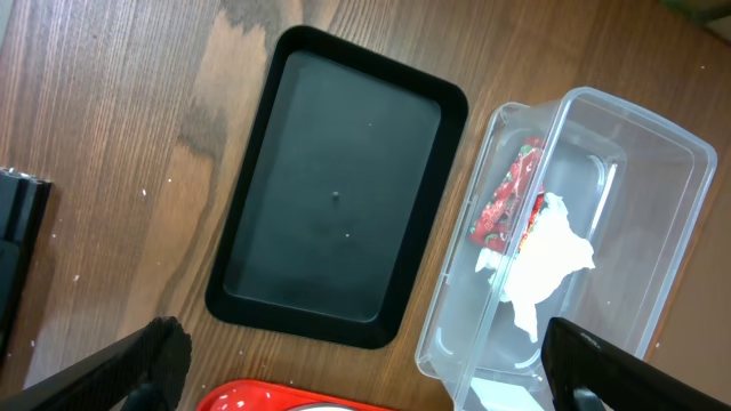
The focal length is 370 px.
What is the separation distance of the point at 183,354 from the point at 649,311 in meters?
0.43

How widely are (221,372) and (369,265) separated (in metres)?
0.18

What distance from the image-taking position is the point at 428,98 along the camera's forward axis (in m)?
0.38

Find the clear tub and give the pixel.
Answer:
(641, 171)

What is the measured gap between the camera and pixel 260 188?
35.6cm

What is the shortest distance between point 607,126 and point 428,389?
34.5 cm

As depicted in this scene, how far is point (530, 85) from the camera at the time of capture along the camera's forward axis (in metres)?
0.41

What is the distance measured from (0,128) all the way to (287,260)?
26.0 cm

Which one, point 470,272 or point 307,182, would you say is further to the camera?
point 470,272

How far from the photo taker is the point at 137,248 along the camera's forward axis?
13.30 inches

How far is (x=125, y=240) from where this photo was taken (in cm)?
33.5

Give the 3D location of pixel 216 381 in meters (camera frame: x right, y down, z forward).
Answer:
(-0.152, 0.177, 0.371)

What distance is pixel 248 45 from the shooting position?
33.7cm

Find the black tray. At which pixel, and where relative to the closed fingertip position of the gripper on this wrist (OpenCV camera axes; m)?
(331, 183), offset (-0.035, -0.057, 0.277)

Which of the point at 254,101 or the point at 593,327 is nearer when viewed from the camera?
the point at 254,101

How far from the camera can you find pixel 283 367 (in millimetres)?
386

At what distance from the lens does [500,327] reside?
44.0 centimetres

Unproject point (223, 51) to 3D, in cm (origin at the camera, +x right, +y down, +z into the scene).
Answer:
(-13.0, -13.9, 33.3)
